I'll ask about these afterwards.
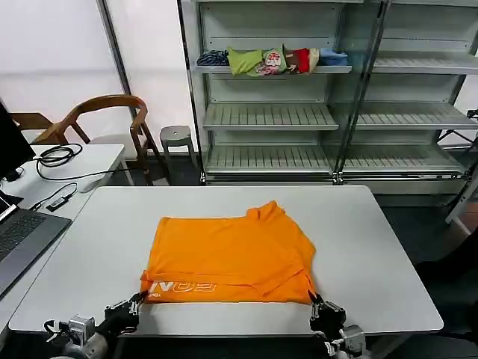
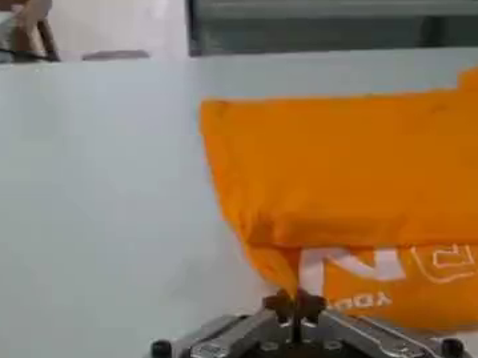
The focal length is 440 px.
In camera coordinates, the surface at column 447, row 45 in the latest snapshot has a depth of 165.4 centimeters.
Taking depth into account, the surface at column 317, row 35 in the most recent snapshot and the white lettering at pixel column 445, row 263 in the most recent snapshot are 154.2 centimeters apart.
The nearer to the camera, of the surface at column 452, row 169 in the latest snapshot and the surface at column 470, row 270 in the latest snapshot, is the surface at column 470, row 270 in the latest snapshot.
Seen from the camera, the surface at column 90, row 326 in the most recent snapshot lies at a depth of 23.1 centimeters.
